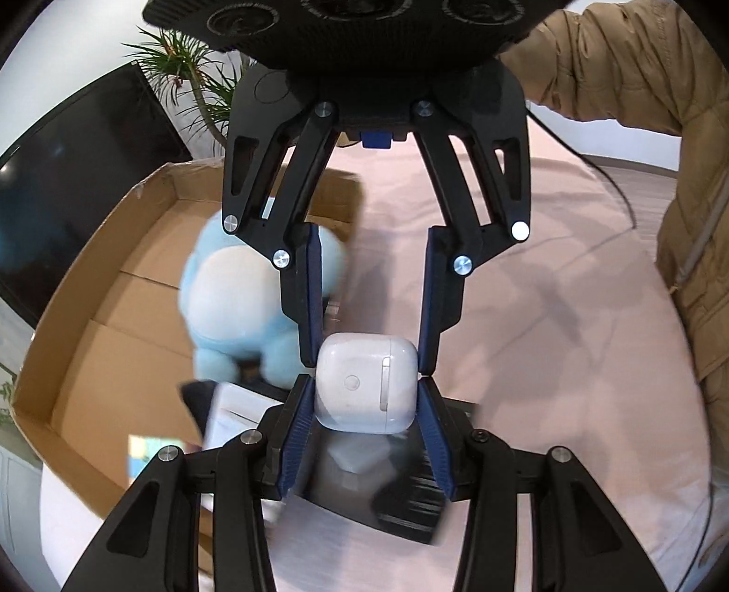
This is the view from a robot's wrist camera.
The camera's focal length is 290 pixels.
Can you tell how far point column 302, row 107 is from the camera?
Around 76mm.
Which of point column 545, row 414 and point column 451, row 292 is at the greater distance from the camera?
Point column 545, row 414.
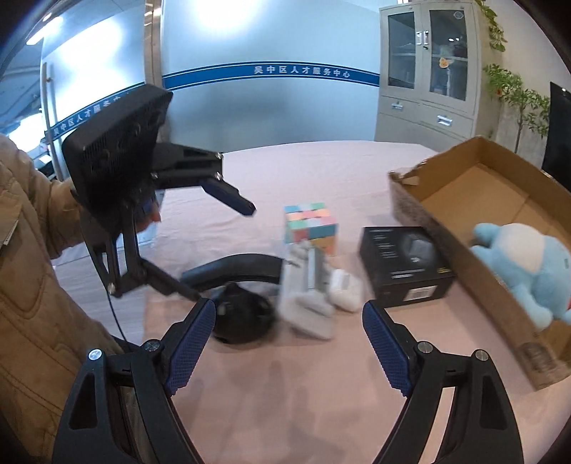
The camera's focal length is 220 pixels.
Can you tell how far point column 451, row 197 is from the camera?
Around 368mm.
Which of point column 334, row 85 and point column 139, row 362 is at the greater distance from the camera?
Point column 334, row 85.
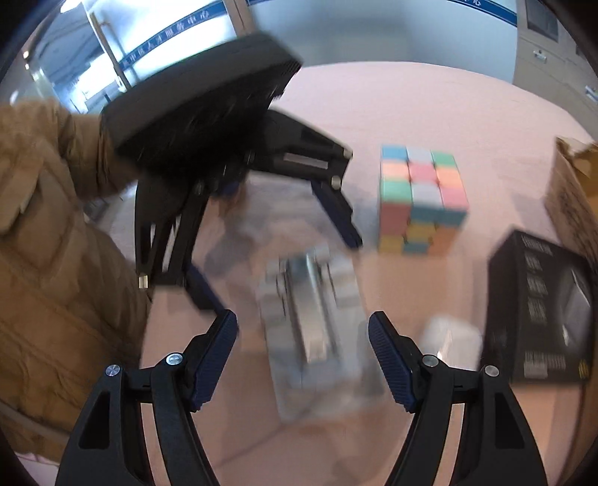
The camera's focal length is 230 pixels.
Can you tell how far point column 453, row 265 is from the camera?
Around 130mm.
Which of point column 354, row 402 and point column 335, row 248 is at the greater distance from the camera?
Point column 335, row 248.
